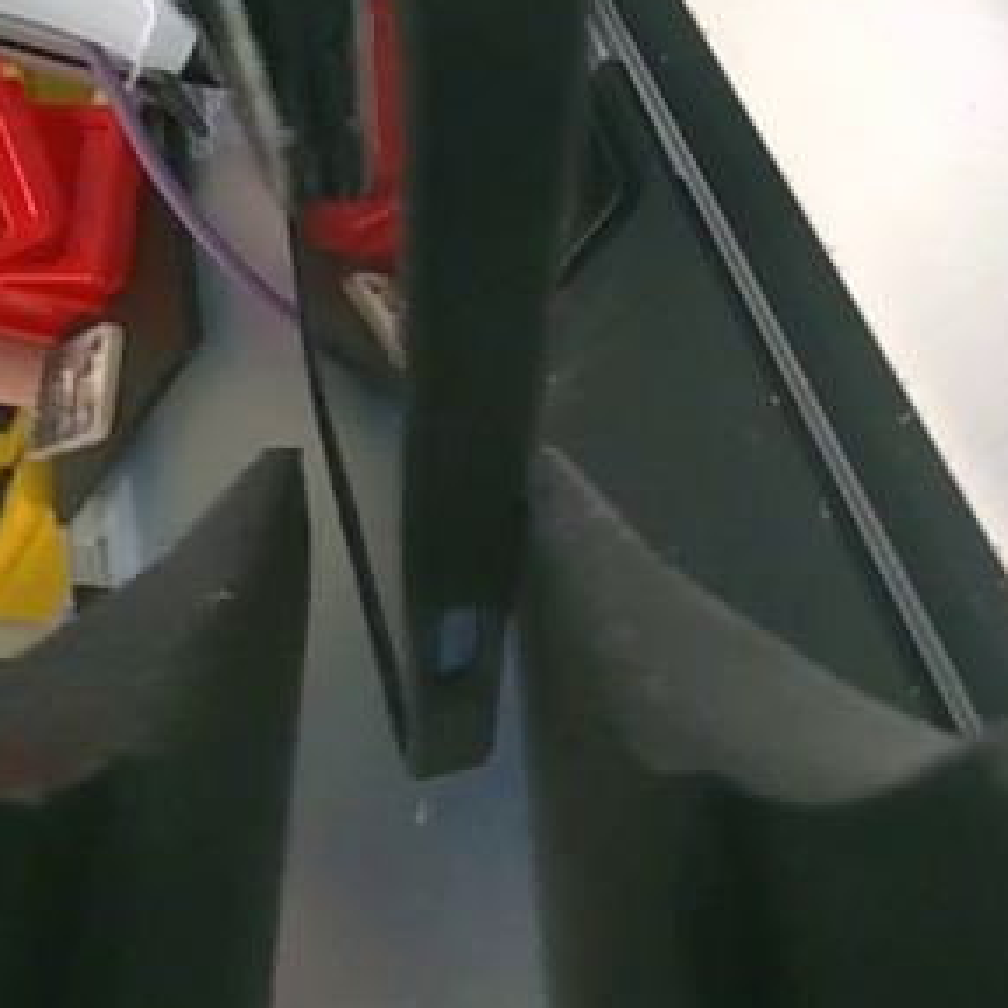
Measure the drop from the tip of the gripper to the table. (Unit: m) 0.221 meters
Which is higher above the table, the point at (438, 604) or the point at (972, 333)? The point at (438, 604)
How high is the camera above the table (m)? 0.297 meters
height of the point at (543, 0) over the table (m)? 0.256 meters
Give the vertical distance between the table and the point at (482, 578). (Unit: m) 0.219 meters
